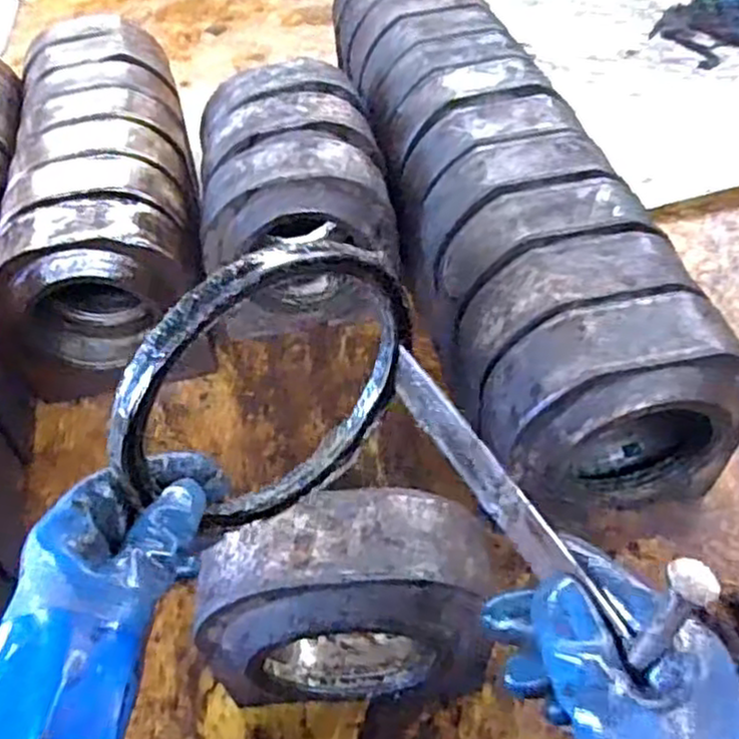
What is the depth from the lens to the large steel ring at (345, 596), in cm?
77.8
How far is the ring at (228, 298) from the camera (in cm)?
43.6
